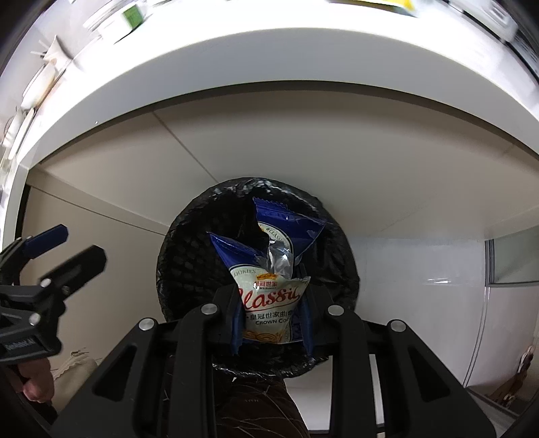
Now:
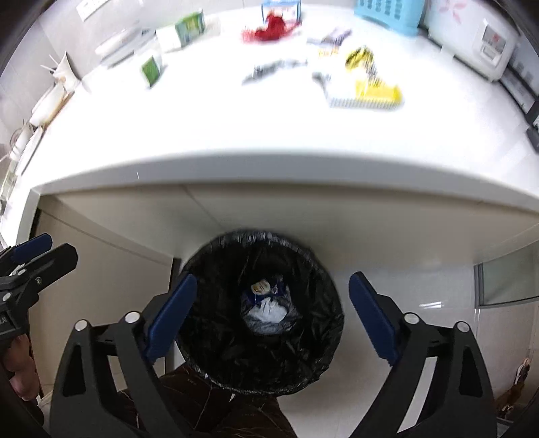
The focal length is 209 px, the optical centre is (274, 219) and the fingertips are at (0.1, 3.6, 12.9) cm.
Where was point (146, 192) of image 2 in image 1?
[128, 140]
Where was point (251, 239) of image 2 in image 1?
[247, 187]
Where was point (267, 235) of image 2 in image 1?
[266, 182]
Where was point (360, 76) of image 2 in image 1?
out of view
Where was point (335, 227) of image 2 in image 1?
[336, 173]
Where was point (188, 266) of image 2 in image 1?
[176, 225]
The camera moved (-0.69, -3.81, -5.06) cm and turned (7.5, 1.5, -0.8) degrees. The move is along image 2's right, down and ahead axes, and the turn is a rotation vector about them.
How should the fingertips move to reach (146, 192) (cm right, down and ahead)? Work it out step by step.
Match in image 1: (128, 140)
Lens distortion: too large to triangulate
Depth ≈ 24.8 cm
Right of the camera ≈ -17.8 cm
Down from the camera ≈ -3.7 cm
Offset = (right, down, depth) - fingertips = (-17.8, -3.7, 24.8) - (0.1, 3.6, 12.9) = (-17.9, -7.3, 11.9) cm
Is that point where the fingertips would close? no
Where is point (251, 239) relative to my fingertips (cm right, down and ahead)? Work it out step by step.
Match in image 1: (247, 187)
Lens distortion: small
Corrected for the turn = (247, 187) rotated by (-7.5, -1.5, 0.8) degrees = (242, 214)
Disparity in y = 214 - 239 = -25 px
Pixels from centre = 214 - 219 = -5 px
Depth = (focal length × move down - pixels from centre × move ahead) / disparity = (209 × (-3.81) - (-5) × (-5.06)) / (-25) = (-796.29 - 25.3) / (-25) = -821.59 / (-25) = 32.9 cm
Right of the camera ≈ -3.7 cm
Down from the camera ≈ 3.0 cm
Offset = (right, down, depth) - fingertips = (-3.7, 3.0, 32.9) - (0.1, 3.6, 12.9) = (-3.8, -0.6, 20.0) cm
Is that point where the fingertips would close? no
